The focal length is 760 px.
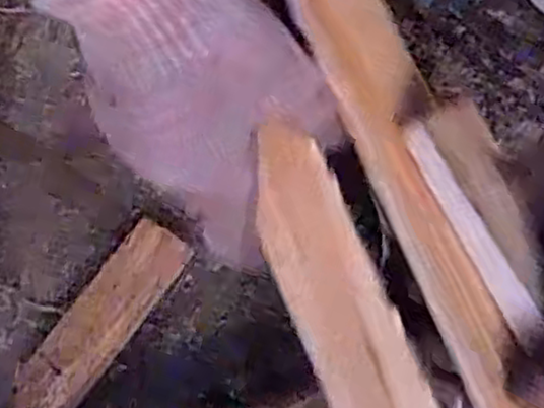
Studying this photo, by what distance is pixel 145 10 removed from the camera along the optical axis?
0.969 ft

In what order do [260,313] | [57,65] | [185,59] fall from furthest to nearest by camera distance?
[57,65], [260,313], [185,59]

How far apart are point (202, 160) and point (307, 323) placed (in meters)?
0.09

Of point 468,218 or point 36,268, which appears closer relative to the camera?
point 468,218

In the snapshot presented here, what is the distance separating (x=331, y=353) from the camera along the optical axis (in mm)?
340

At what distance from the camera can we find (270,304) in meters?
0.49

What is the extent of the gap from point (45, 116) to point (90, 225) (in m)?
0.10

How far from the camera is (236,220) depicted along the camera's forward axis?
1.091 ft

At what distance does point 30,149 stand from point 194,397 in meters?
0.22

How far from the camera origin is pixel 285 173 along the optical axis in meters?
0.35

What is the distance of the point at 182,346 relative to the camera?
492mm

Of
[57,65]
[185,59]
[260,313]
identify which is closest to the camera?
[185,59]

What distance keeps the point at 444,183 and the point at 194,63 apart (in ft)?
0.37

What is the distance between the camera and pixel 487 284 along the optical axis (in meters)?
0.32

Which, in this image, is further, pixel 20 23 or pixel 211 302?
pixel 20 23

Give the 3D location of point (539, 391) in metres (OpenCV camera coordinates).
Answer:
(0.104, 0.073, 0.299)

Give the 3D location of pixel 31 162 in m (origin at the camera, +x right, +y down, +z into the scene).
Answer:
(-0.173, -0.030, 0.539)

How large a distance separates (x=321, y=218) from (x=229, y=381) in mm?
170

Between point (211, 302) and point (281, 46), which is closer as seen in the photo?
point (281, 46)

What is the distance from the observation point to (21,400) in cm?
47.5

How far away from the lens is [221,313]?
50.0 centimetres

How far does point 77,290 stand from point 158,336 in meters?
0.06

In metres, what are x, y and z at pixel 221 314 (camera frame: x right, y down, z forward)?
(-0.033, 0.073, 0.500)
